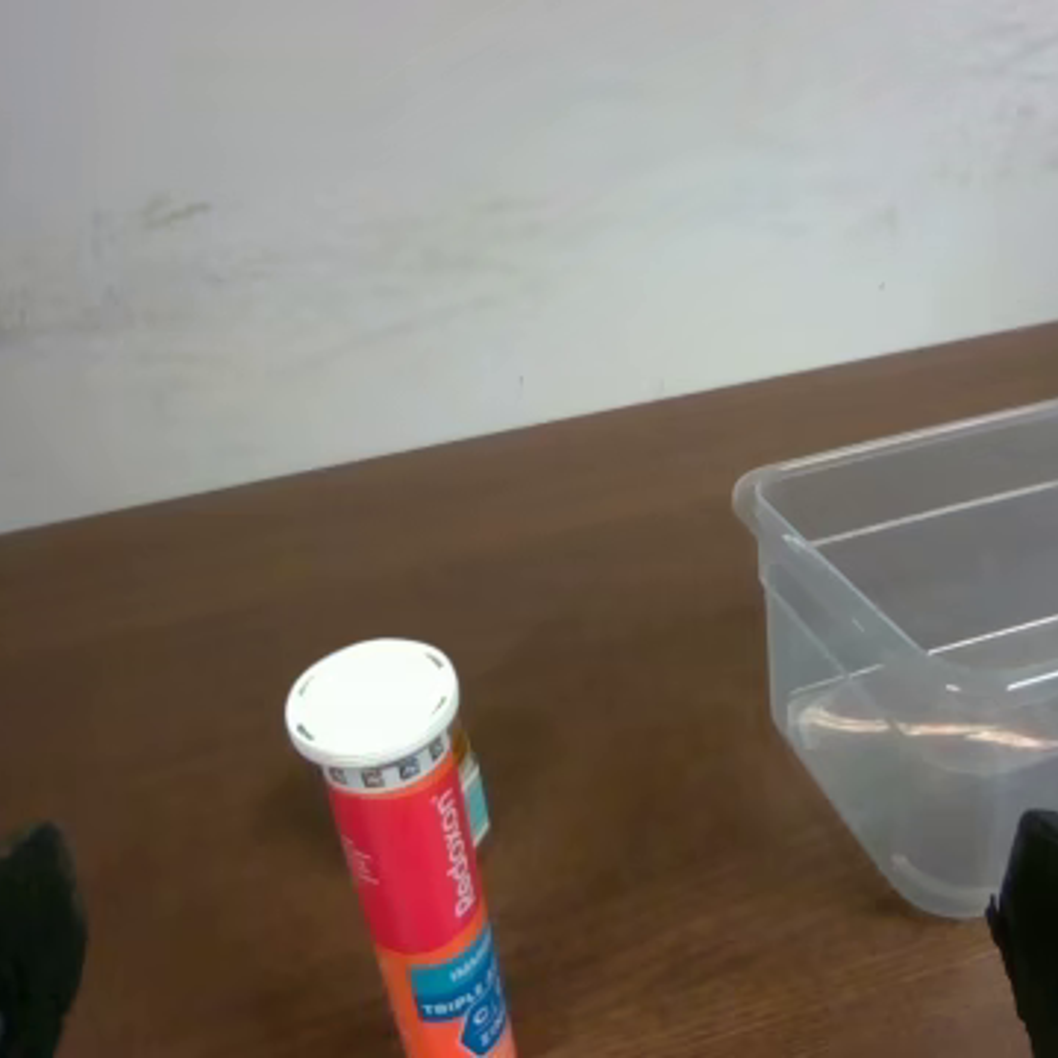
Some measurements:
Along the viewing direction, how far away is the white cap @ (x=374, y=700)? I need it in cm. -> 18.3 centimetres
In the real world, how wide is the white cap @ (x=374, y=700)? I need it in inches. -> 1.3 inches
